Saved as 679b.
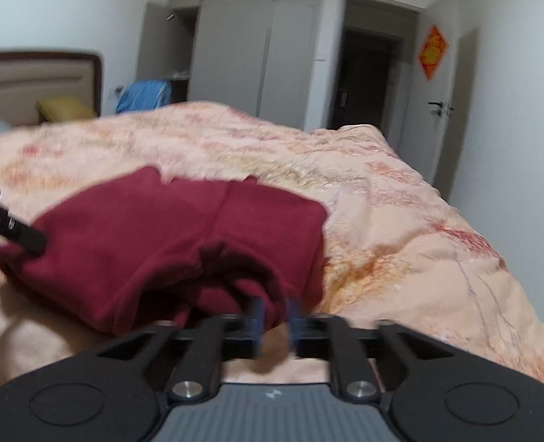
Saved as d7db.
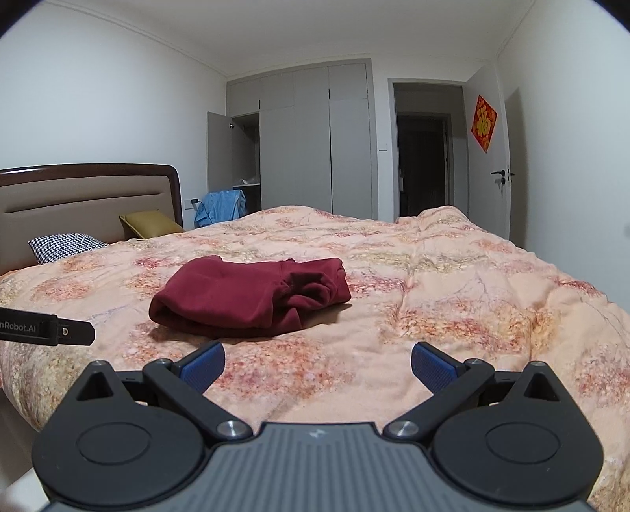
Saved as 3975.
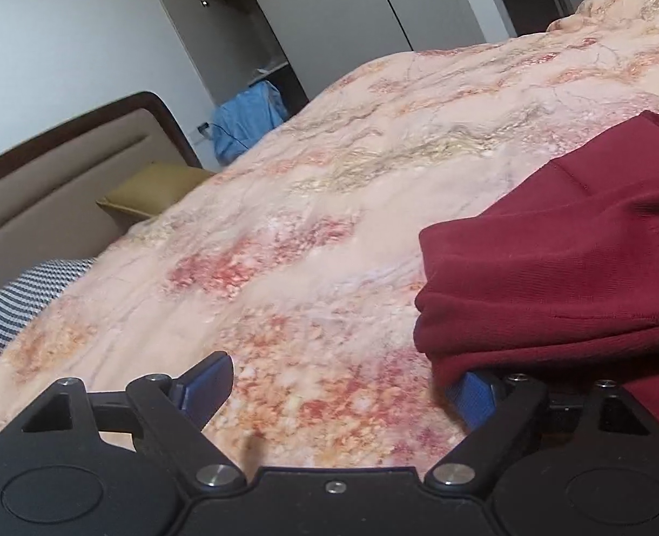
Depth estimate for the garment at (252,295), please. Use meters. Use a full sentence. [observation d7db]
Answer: The camera sees the garment at (252,295) at a depth of 0.38 meters.
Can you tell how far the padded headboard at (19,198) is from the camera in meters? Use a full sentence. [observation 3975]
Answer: Relative to the camera, the padded headboard at (19,198) sits at a depth of 1.11 meters.
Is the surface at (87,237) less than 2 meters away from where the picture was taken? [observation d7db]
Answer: Yes.
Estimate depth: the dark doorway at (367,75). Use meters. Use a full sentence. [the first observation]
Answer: The estimated depth of the dark doorway at (367,75) from the camera is 3.93 meters.
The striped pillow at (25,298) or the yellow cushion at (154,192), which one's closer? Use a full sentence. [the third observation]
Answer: Looking at the yellow cushion at (154,192) and the striped pillow at (25,298), the camera sits closer to the striped pillow.
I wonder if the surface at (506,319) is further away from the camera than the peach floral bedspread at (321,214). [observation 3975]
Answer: No.
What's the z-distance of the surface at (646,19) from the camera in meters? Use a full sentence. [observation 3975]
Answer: As far as I can tell, the surface at (646,19) is 0.58 meters from the camera.
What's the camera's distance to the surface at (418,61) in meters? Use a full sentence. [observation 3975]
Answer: The picture puts the surface at (418,61) at a depth of 1.24 meters.
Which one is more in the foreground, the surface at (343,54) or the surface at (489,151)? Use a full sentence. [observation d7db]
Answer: Of the surface at (343,54) and the surface at (489,151), nearest the camera position is the surface at (489,151).
